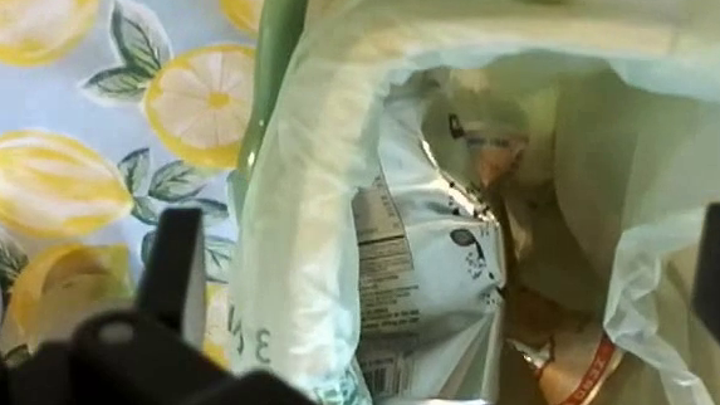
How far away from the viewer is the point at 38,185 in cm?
50.7

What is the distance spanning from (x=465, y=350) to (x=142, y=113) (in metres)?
0.217

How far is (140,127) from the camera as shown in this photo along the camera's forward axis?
0.499m

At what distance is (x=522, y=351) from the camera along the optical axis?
0.419 meters

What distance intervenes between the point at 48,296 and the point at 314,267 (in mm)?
261

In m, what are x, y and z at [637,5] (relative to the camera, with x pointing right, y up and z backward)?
(0.081, 0.058, -0.275)

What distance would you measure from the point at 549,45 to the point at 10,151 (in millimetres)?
332

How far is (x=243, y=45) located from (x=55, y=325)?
0.184m

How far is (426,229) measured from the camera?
16.21 inches

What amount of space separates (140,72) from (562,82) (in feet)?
0.726

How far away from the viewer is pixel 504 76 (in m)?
0.478

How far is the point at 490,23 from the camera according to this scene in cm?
27.3

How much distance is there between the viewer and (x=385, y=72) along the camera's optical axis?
282 millimetres

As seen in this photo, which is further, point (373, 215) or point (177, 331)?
point (373, 215)

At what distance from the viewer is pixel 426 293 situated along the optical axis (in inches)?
16.46

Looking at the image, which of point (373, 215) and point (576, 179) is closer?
point (373, 215)

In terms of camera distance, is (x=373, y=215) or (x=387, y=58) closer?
(x=387, y=58)

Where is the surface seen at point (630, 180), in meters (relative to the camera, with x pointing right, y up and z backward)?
(0.106, 0.009, -0.375)

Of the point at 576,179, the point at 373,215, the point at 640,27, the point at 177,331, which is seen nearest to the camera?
the point at 177,331

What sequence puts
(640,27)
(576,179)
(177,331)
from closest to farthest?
(177,331) < (640,27) < (576,179)

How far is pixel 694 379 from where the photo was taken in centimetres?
35.6

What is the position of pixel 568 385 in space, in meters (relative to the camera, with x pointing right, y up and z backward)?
(0.089, -0.078, -0.416)

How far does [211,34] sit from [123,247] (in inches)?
5.57
